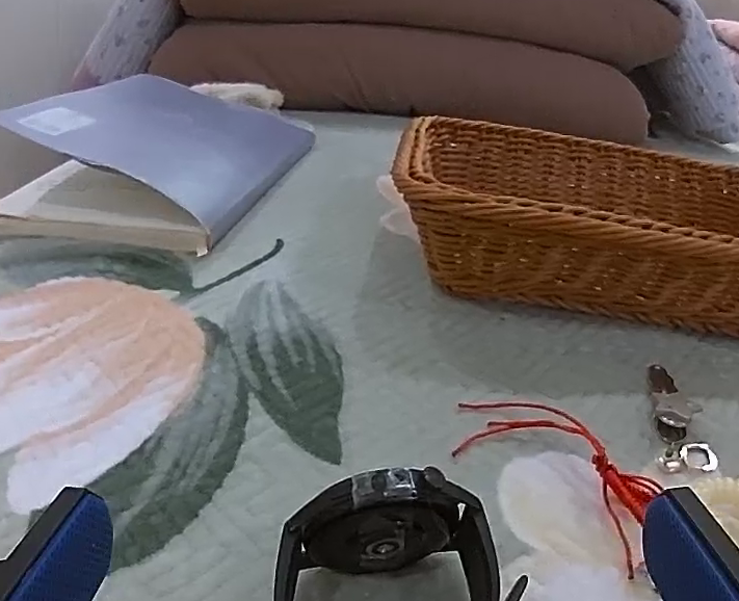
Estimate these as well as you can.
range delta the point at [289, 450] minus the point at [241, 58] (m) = -0.47
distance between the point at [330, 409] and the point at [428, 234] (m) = 0.11
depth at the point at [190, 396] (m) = 0.25
